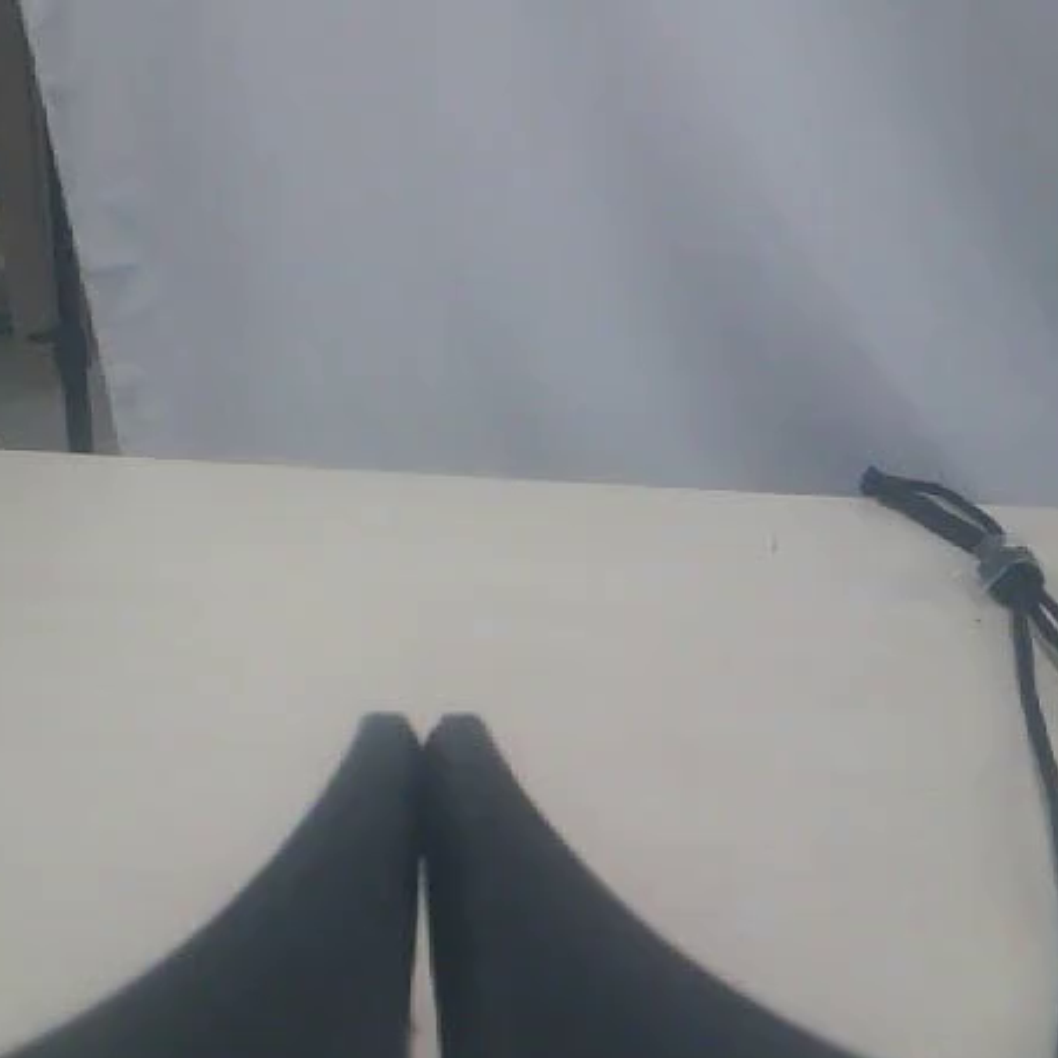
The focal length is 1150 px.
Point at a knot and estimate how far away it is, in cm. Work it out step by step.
Position in the image: (1012, 575)
Edge pixels: (988, 591), (1029, 550)
Span in the image = sqrt((1029 - 988)**2 + (591 - 550)**2) = 58 px
True span ~ 2.9 cm
Depth = focal length * true span / span in the image = 1150 * 2.9 / 58 = 57.5 cm
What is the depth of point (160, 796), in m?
0.421
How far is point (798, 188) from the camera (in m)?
0.701
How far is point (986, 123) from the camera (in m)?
0.684
